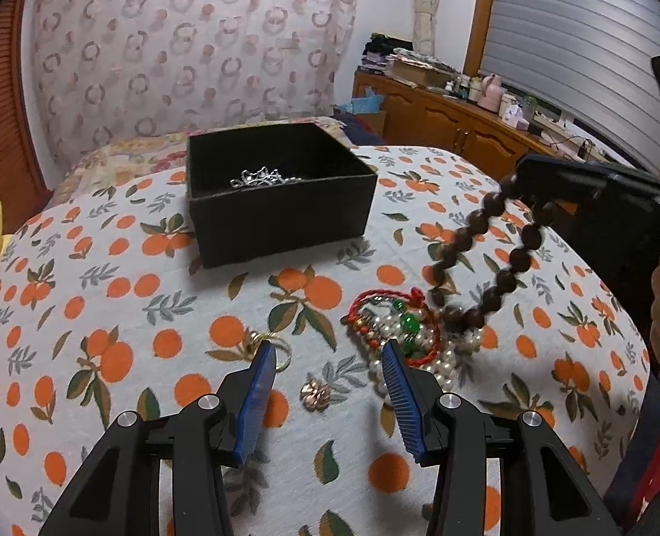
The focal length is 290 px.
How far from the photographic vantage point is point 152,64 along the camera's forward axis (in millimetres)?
1226

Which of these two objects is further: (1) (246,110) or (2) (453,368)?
(1) (246,110)

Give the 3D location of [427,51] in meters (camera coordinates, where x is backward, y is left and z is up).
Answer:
(-1.582, -0.723, 1.618)

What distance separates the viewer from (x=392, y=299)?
0.19 meters

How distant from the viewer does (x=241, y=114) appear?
180.3cm

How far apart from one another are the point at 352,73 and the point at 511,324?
7.796 ft

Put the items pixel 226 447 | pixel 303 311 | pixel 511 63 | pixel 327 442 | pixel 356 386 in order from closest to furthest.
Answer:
pixel 226 447 → pixel 327 442 → pixel 356 386 → pixel 303 311 → pixel 511 63

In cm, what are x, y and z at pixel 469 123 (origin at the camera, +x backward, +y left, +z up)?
(-125.5, -73.9, 77.4)

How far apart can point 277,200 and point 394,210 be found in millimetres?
137

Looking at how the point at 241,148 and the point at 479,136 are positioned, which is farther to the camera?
the point at 479,136

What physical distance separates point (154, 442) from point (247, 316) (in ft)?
0.36

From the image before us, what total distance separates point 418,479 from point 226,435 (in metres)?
0.10

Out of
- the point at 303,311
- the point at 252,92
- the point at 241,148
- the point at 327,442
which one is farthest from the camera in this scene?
the point at 252,92

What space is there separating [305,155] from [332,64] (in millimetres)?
2058

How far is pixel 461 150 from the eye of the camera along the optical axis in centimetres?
135.0

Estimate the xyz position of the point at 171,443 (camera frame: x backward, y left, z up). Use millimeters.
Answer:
(-60, 45, -49)

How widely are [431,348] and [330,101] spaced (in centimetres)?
227.7

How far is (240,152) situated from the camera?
0.26 m

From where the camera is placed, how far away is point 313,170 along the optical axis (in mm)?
288

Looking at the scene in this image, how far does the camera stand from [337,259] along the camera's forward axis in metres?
0.21

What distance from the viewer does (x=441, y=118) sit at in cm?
139.9

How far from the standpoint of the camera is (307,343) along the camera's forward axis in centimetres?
15.8

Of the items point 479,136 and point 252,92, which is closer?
point 479,136
